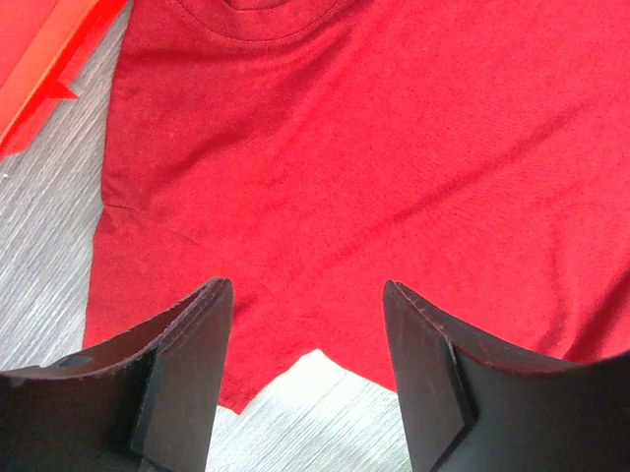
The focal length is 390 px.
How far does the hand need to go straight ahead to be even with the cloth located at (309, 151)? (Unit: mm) 150 mm
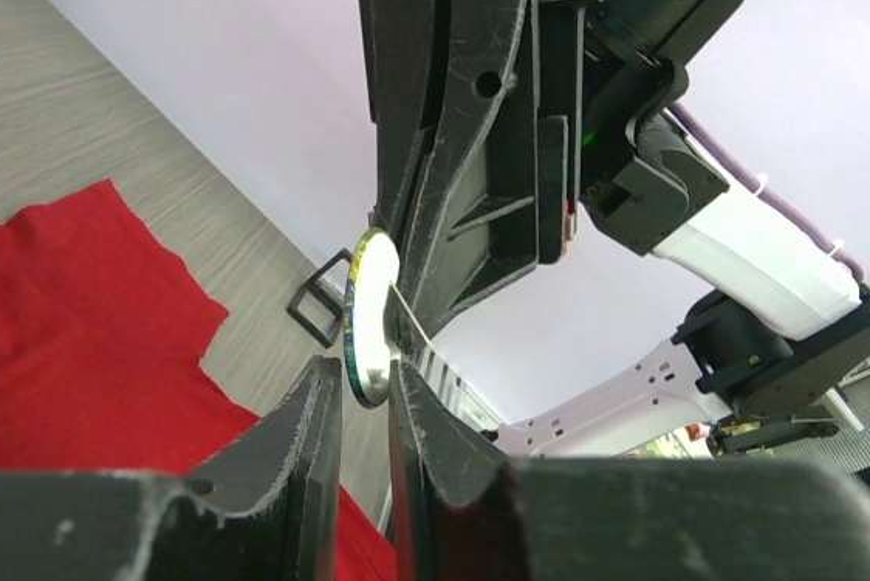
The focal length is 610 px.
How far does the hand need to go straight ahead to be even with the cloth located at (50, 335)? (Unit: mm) 197 mm
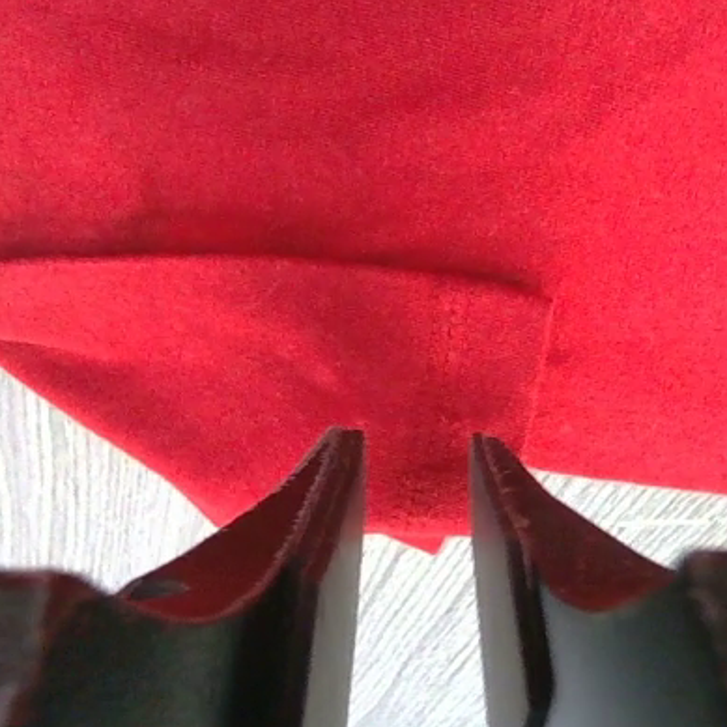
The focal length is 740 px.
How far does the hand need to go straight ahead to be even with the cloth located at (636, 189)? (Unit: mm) 31 mm
